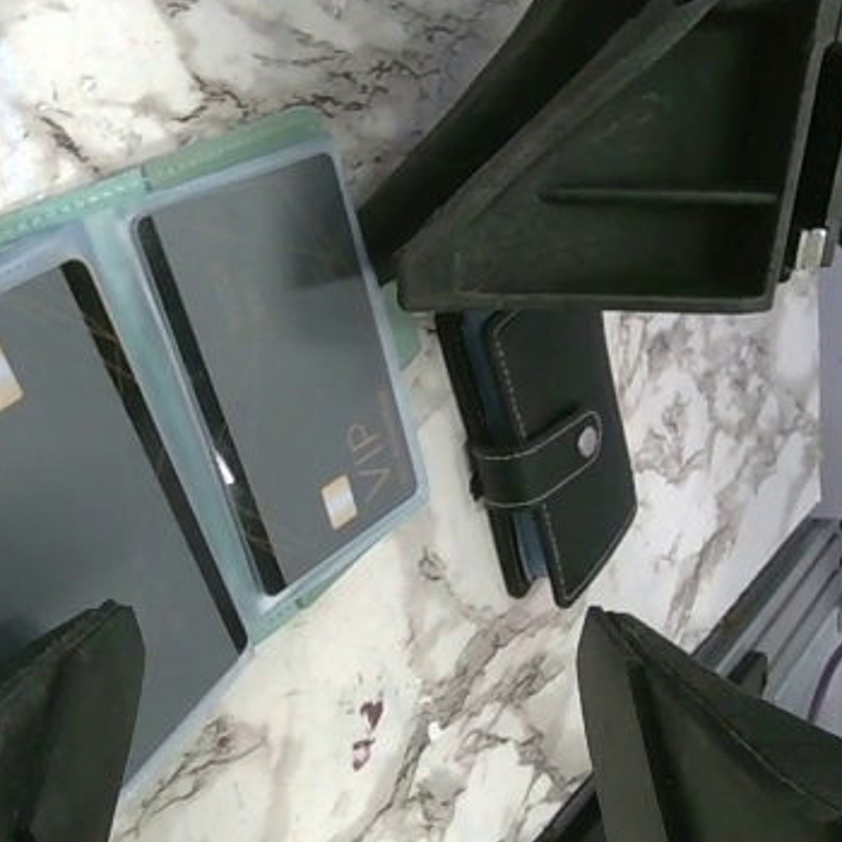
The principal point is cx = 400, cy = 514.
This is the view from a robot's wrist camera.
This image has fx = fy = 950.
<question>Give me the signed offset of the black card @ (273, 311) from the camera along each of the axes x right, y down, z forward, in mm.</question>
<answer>[-27, -43, 201]</answer>
